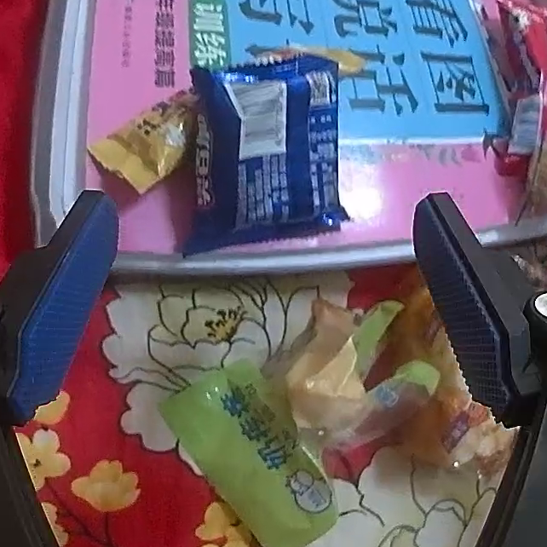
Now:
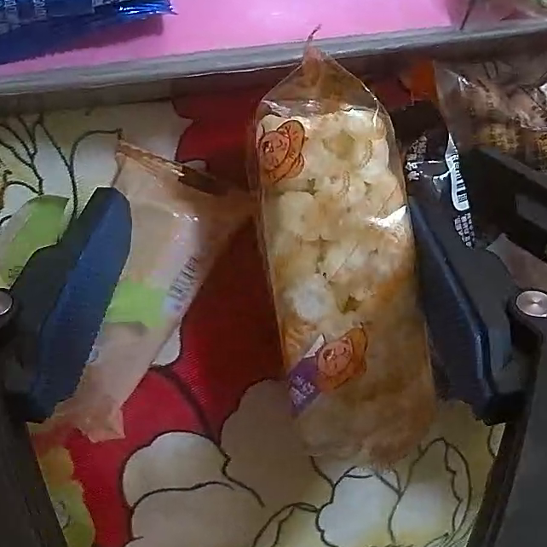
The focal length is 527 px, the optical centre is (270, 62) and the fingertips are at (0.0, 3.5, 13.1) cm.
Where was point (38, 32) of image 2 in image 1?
[276, 229]
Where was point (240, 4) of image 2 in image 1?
[387, 212]
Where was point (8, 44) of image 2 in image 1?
[255, 235]
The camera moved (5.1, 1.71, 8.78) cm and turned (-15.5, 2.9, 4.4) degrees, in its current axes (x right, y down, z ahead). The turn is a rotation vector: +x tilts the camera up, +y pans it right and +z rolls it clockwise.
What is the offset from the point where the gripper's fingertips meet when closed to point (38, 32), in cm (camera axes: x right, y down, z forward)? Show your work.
Match in image 1: (276, 229)
Lens distortion: too large to triangulate
Depth ≈ 11.8 cm
Right of the camera ≈ -5.6 cm
Down from the camera ≈ -0.7 cm
Offset = (right, down, depth) − fingertips = (-5.6, -0.7, 11.8) − (0.0, 3.5, 13.1) = (-5.6, -4.2, -1.3) cm
If I closed now, would that point be between the fingertips? no
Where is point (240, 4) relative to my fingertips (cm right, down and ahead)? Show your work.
Match in image 1: (387, 212)
Lens distortion: small
Without the rotation = (387, 212) rotated by (15.5, -2.9, -4.4) degrees = (361, 57)
Disparity in x = 361 − 240 = 121 px
Pixels from centre = 361 − 270 = 91 px
Depth = (focal length × move right − pixels from centre × move ahead) ÷ disparity = (527 × 5.1 − 91 × 8.78) ÷ 121 = (2687.7 − 798.98) ÷ 121 = 1888.72 ÷ 121 = 15.6 cm
Right of the camera = (x − centre x) × depth ÷ focal length = (240 − 270) × 15.6 ÷ 527 = -0.9 cm
Down from the camera = (y − centre y) × depth ÷ focal length = (4 − 62) × 15.6 ÷ 527 = -1.7 cm
Offset = (right, down, depth) − fingertips = (-0.9, -1.7, 15.6) − (0.0, 3.5, 13.1) = (-0.9, -5.2, 2.5) cm
If I closed now, would that point be between the fingertips? no
